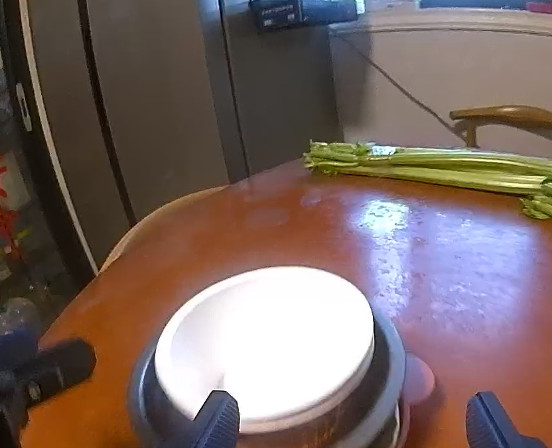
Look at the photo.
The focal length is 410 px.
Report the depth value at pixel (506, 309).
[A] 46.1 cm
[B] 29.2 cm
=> [B]
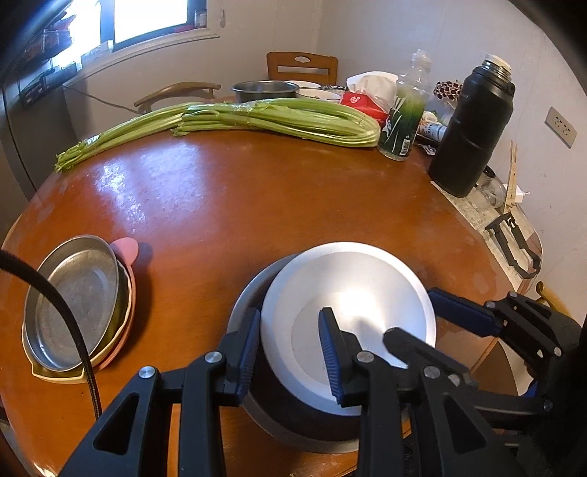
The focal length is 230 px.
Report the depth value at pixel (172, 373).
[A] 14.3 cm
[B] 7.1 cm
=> [B]
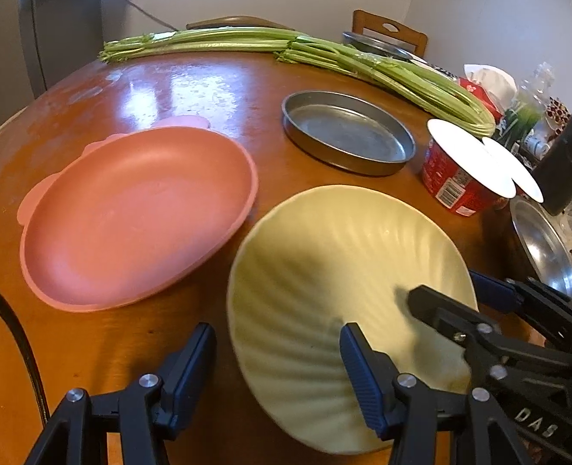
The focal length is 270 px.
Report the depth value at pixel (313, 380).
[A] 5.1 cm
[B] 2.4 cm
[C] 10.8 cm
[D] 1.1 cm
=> [C]
